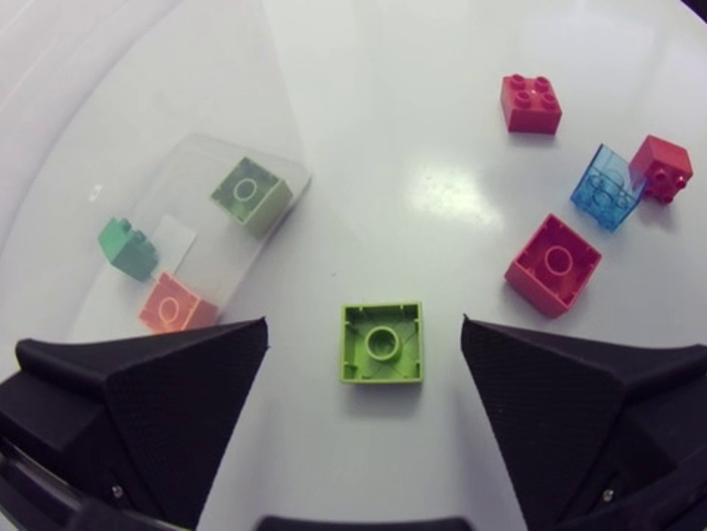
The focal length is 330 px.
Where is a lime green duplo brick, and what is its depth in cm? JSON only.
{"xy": [382, 326], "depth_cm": 12.6}
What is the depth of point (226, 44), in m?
0.091
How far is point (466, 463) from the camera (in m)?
0.114
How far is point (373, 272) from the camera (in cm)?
15.9
